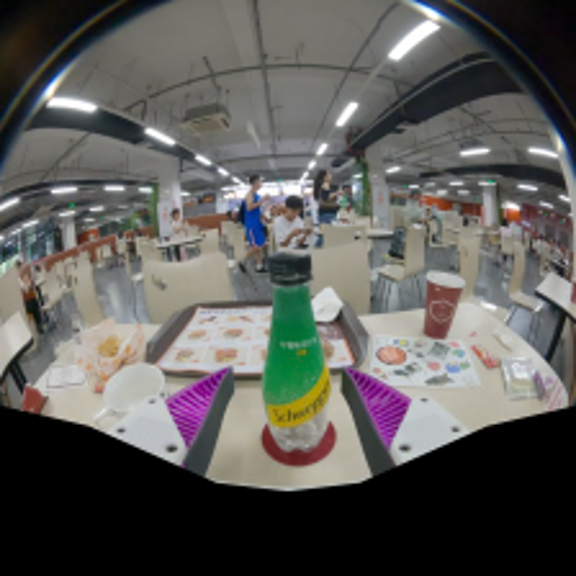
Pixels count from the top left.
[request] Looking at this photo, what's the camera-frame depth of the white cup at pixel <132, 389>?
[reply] 24.2 centimeters, roughly.
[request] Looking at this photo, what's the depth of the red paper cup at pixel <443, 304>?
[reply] 36.1 centimeters, roughly.
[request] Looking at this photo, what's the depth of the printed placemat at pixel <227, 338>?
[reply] 44.5 centimeters, roughly.
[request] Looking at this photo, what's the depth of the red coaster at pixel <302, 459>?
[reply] 19.5 centimeters, roughly.
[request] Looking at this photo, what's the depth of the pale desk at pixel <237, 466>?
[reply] 18.3 centimeters, roughly.
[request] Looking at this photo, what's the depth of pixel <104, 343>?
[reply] 33.3 centimeters, roughly.
